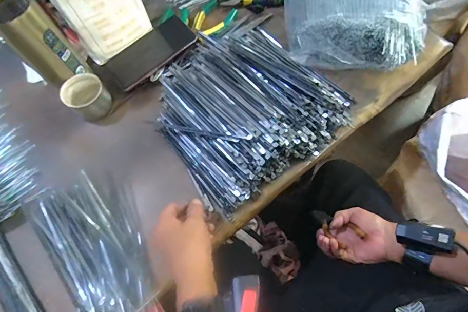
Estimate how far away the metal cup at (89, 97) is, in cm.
51.1
